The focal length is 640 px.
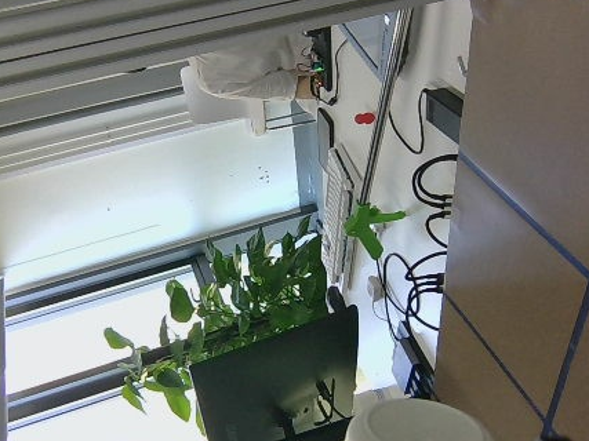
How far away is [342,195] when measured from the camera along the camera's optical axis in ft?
4.53

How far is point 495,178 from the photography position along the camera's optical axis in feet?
2.35

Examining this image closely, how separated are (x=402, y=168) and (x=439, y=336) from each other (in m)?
0.31

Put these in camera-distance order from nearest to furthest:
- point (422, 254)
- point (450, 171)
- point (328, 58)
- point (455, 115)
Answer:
point (455, 115) < point (450, 171) < point (422, 254) < point (328, 58)

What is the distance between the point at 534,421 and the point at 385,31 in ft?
1.91

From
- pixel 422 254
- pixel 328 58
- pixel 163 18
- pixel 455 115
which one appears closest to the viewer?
pixel 163 18

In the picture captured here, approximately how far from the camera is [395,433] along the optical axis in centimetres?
17.6

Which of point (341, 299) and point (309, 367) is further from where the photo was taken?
point (341, 299)

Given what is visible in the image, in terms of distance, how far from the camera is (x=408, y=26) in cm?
95.7

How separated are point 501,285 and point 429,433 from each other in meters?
0.63

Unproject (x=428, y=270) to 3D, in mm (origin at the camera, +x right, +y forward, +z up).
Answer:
(223, 1075, -84)

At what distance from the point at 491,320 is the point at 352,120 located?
59.8 cm

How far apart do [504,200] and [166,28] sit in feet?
1.33

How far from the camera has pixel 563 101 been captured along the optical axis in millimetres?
576

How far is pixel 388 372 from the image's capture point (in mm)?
1494

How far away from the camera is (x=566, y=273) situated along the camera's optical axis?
64.1 cm

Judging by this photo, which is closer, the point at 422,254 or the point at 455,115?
the point at 455,115

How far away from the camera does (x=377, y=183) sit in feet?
4.19

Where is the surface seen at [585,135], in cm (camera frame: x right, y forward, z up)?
(25.3, 56.1, 7.4)

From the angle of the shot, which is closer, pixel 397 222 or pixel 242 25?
pixel 242 25

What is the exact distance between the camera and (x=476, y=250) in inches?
31.64

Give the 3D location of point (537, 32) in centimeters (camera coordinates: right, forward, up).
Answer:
(21.9, 58.1, 17.0)

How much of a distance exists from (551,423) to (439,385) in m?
0.30
